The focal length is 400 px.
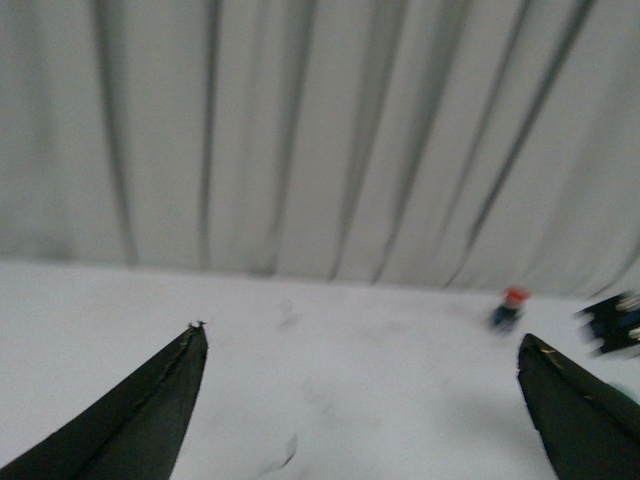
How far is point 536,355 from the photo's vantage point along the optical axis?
91 millimetres

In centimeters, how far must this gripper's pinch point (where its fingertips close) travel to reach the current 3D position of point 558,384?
4.6

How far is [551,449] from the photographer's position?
8.5 cm

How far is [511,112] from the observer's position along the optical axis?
583 millimetres

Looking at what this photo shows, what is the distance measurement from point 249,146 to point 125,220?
0.242 meters

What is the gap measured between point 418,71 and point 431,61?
0.075ft

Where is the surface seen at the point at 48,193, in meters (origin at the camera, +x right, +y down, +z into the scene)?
(-0.420, -0.080, 0.610)

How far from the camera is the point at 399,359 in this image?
0.588 m

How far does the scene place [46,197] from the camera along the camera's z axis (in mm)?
613

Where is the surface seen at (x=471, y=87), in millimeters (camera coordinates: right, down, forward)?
(209, -219, 549)

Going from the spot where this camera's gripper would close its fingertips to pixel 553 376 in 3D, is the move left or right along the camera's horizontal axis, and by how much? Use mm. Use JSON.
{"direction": "right", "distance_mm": 41}

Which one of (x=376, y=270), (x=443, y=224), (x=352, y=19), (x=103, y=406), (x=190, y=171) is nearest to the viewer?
(x=103, y=406)

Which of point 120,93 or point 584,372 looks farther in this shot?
point 120,93

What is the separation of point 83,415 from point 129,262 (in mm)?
679

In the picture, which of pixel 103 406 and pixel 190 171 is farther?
pixel 190 171

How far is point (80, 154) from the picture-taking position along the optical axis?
558 millimetres

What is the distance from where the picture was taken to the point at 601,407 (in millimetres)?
73

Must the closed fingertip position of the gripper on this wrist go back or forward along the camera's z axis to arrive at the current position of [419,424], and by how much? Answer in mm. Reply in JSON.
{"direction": "forward", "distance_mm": 384}

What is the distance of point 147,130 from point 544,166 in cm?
60.7

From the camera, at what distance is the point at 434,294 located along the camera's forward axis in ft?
2.471

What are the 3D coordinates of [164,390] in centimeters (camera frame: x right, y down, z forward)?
(-3.1, 2.8, 7.8)

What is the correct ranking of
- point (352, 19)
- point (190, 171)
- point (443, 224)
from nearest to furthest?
point (352, 19), point (190, 171), point (443, 224)

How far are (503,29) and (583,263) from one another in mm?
485

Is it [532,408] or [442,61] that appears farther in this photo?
[442,61]

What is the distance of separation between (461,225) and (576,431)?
0.647 meters

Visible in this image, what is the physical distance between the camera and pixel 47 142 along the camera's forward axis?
56.7 centimetres

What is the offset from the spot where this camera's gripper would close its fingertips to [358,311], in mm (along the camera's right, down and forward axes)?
(55, 90, 571)
